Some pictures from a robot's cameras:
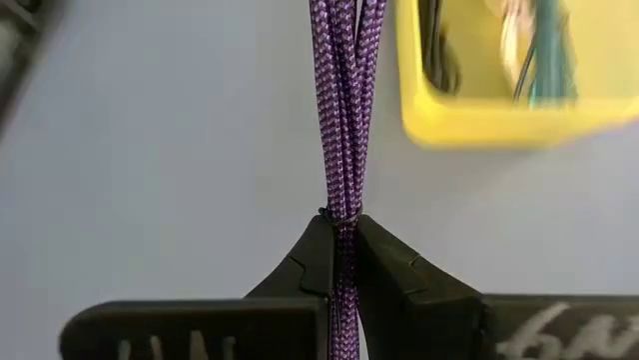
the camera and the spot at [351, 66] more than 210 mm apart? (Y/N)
N.

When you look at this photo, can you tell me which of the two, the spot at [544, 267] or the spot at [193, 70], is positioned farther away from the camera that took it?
The spot at [193, 70].

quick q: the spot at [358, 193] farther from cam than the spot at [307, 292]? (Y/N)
Y.

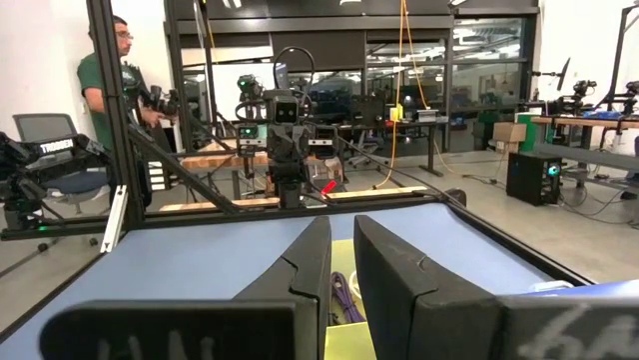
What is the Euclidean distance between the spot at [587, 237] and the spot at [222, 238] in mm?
2634 mm.

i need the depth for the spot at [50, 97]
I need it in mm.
3037 mm.

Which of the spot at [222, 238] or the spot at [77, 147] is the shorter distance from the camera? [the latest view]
The spot at [222, 238].

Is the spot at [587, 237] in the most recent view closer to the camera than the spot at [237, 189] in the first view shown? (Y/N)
N.

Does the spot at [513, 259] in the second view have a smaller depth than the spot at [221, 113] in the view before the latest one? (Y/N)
N.

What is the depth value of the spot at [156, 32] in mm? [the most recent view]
3425 mm.

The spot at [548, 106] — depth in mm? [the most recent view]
3261 mm.

